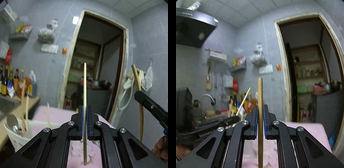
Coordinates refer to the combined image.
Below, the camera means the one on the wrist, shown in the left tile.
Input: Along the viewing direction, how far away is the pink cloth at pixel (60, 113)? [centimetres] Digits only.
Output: 47.1
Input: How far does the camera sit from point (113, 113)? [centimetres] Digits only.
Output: 99.3
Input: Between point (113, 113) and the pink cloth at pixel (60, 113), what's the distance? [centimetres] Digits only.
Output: 79.5
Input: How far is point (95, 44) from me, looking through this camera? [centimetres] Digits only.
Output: 207.9
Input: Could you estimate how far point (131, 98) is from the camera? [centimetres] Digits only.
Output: 87.4
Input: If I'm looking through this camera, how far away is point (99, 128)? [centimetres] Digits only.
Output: 7.1
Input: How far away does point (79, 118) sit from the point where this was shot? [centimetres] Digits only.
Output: 8.6
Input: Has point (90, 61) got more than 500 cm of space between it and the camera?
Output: no
